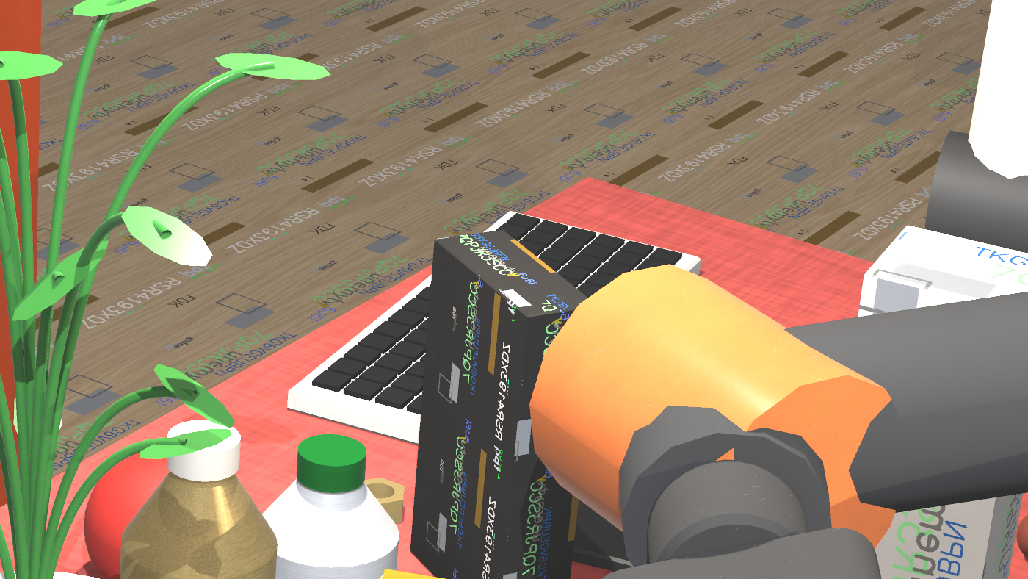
Q1. Tell me the distance from the viewpoint to the bottle @ (332,516).
A1. It's roughly 4.2 feet from the lens.

Q2. Along the viewing direction, how far away is the surface at (82,108)?
A2. The camera is 12.9 feet from the surface at (82,108).

Q3. Am I right that the box @ (486,416) is closer to the camera than the surface at (75,295), or not? Reply YES or NO.
A3. NO

